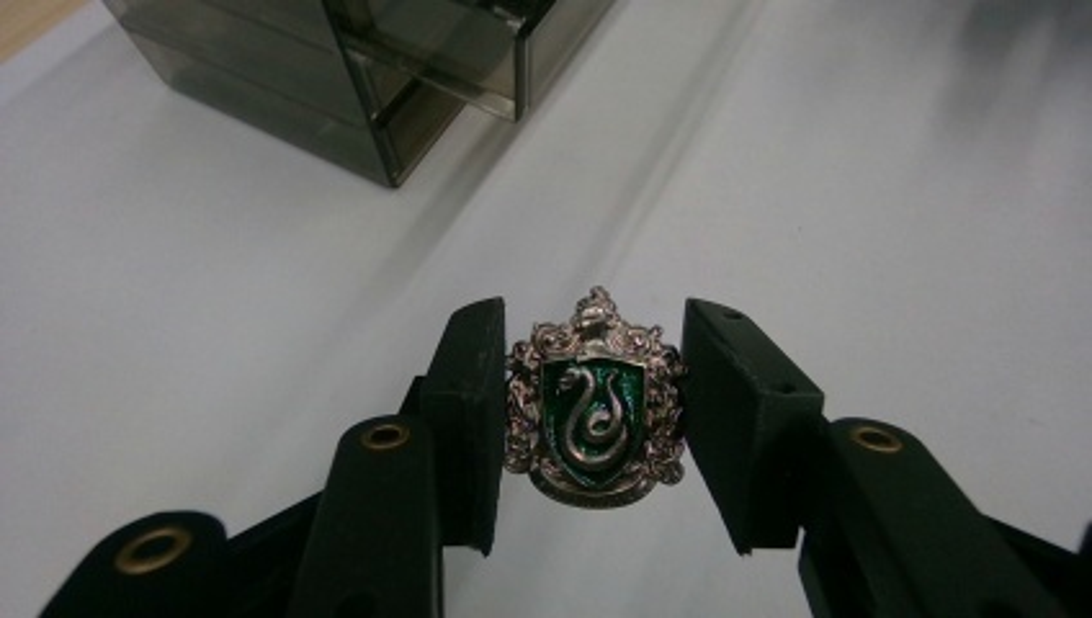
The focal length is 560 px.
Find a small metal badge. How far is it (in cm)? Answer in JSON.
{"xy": [593, 439], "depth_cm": 8.6}
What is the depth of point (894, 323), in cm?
22.0
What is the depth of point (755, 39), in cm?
29.1
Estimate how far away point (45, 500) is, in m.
0.185
